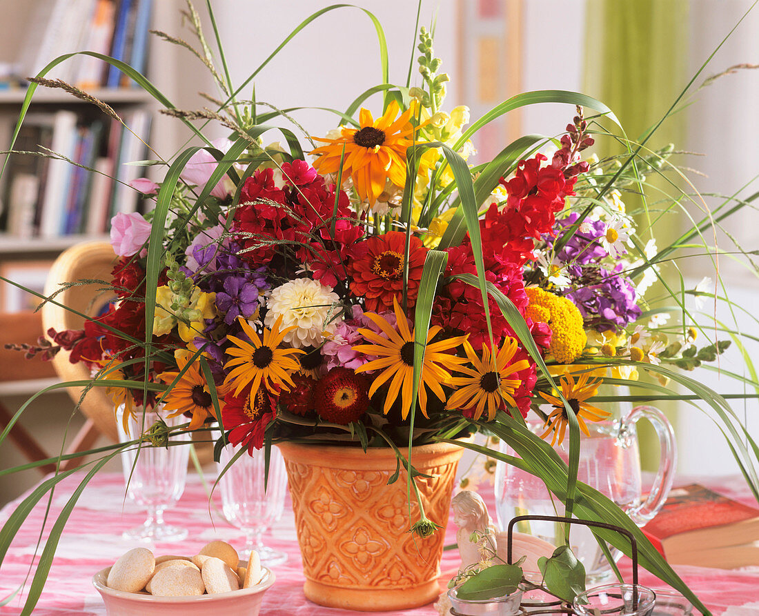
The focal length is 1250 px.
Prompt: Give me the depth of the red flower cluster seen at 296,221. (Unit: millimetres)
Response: 1058 mm.

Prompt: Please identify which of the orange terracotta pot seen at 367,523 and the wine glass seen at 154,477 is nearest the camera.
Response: The orange terracotta pot.

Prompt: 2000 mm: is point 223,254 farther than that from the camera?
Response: No.

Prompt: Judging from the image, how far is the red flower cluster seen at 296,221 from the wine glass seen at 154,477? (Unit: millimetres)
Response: 411 mm.

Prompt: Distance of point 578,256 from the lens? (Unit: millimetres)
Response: 1159 mm.

